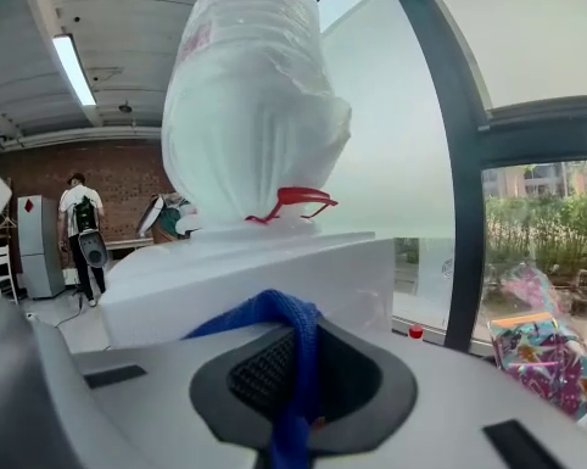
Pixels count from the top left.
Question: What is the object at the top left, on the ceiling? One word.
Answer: Light

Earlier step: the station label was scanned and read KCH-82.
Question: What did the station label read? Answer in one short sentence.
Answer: The station label read KCH-82.

Question: How much distance separates the camera from the spot at pixel 330,357 (inches)?
Answer: 3.4 in

Question: Camera-wise, the spot at pixel 376,233 or the spot at pixel 451,81, which is closer?
Answer: the spot at pixel 451,81

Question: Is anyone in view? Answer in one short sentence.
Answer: Yes, one person is standing in the background.

Question: What depth does the camera see the spot at pixel 280,277 at (inches)?
Answer: 4.8 in

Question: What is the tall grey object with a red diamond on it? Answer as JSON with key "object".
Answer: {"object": "refrigerator"}

Question: I'd like the distance from the camera to the cloth located at 307,364. Give it in inches.
Answer: 3.6 in

